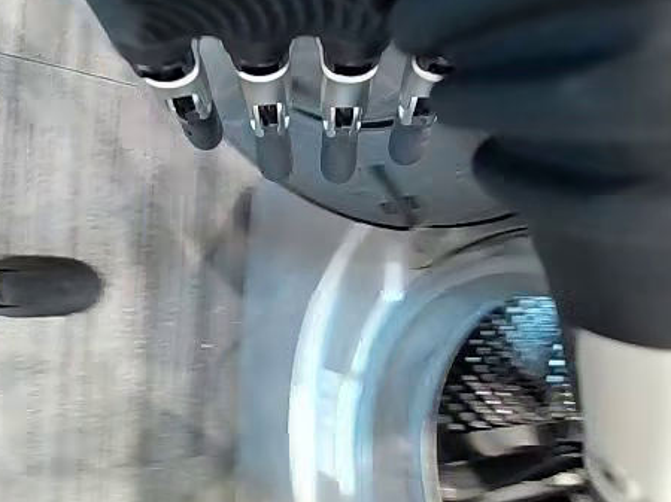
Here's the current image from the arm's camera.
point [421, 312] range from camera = 34.6 centimeters.
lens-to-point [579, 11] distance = 4.6 centimeters.
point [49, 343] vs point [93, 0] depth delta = 42.3 centimeters.
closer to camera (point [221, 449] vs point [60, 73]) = Point [60, 73].
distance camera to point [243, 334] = 56.8 centimeters.
